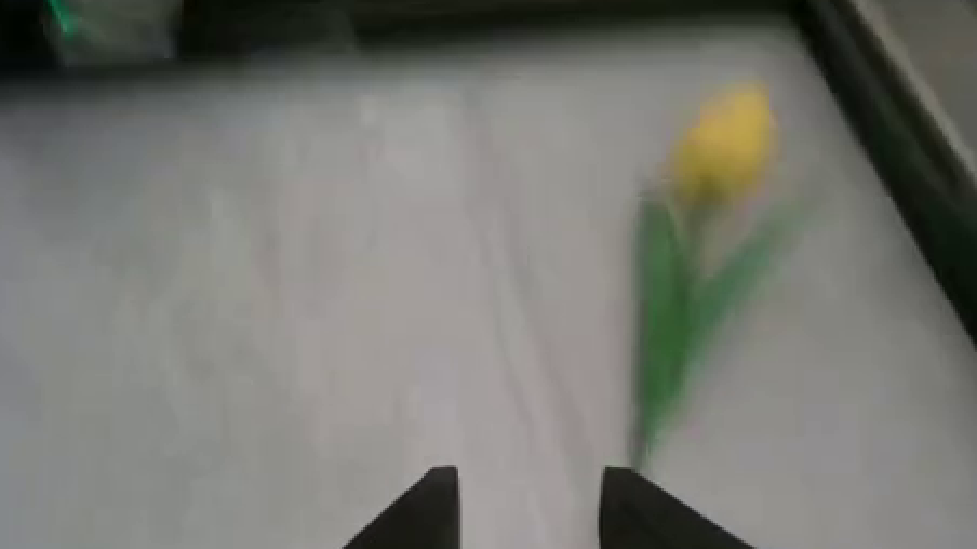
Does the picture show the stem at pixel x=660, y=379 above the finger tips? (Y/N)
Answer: Y.
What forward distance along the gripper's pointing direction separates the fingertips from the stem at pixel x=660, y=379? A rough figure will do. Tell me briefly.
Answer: 11 cm forward.
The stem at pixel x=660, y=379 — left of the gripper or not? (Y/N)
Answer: N
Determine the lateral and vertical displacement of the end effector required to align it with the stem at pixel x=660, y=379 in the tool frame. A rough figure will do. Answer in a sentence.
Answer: You'd move 5 cm right and 2 cm down.
